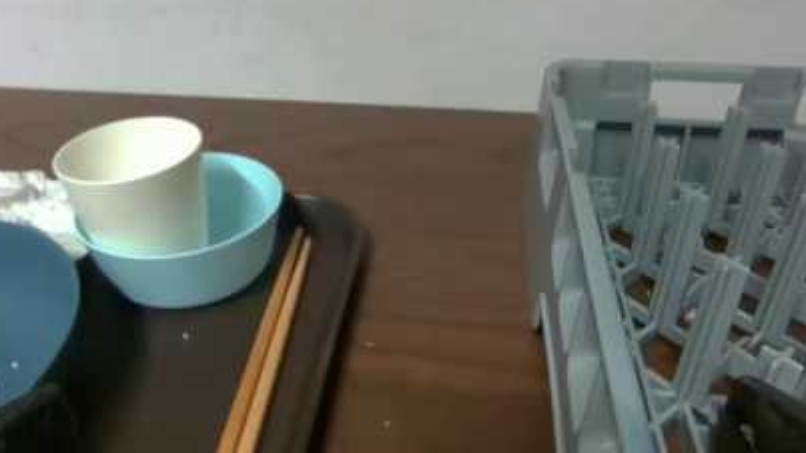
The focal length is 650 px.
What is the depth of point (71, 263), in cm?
31.7
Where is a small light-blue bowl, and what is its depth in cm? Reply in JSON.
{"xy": [193, 277], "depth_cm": 35.3}
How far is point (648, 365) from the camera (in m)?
0.325
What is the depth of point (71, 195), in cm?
33.4
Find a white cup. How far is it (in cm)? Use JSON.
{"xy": [147, 195], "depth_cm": 32.7}
